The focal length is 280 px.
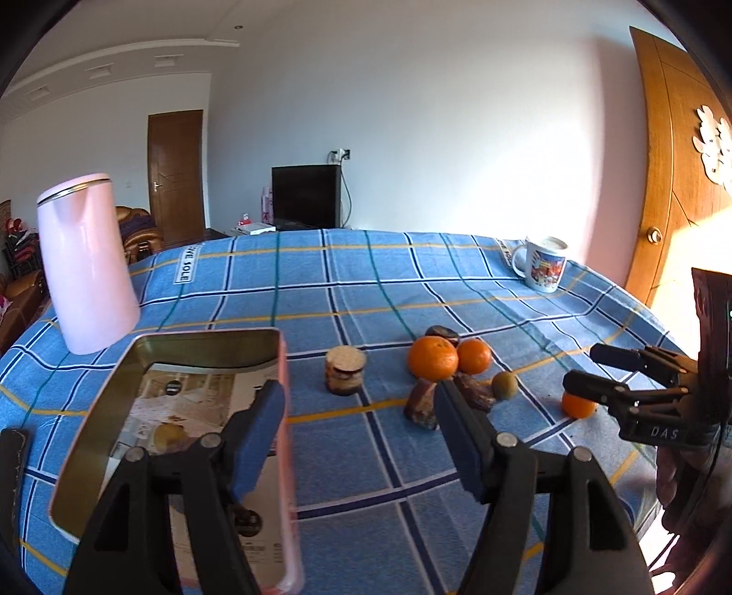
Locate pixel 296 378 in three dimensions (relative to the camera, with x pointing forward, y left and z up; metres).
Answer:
(0.244, 0.056, -0.059)

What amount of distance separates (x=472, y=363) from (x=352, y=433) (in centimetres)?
13.0

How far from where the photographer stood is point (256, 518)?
125mm

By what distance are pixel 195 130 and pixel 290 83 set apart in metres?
2.411

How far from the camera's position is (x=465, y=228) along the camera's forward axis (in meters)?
1.286

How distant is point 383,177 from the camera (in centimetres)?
150.0

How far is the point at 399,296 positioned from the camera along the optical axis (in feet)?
1.309

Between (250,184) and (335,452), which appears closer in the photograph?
(335,452)

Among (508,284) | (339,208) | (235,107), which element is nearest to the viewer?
(508,284)

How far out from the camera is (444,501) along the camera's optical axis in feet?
0.466

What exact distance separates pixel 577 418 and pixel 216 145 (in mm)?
4273

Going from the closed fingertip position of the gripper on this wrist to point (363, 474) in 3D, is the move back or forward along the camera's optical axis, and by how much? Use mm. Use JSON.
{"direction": "forward", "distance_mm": 32}

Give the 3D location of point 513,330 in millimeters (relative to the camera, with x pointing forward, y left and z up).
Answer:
(325, -202, -23)

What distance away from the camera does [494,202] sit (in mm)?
1128

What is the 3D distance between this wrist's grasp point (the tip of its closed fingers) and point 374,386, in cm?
11.3

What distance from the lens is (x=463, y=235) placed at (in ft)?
1.752

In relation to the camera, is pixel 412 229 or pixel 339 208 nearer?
pixel 412 229

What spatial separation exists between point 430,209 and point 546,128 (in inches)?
29.84

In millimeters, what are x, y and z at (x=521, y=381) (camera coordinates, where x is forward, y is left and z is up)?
(244, -166, -69)

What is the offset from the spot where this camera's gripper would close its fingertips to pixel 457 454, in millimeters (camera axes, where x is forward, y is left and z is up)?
(-50, -34, -13)

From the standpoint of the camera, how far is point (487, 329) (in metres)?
0.330

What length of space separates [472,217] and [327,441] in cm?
132.5

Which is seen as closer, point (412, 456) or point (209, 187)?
point (412, 456)

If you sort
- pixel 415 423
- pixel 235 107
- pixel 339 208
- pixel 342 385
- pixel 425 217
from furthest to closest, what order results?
pixel 235 107
pixel 339 208
pixel 425 217
pixel 342 385
pixel 415 423

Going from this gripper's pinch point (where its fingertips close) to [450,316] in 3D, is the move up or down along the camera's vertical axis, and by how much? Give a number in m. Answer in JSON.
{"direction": "up", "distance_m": 0.030}

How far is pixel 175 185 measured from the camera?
3186 millimetres

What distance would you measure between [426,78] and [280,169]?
4.087 feet
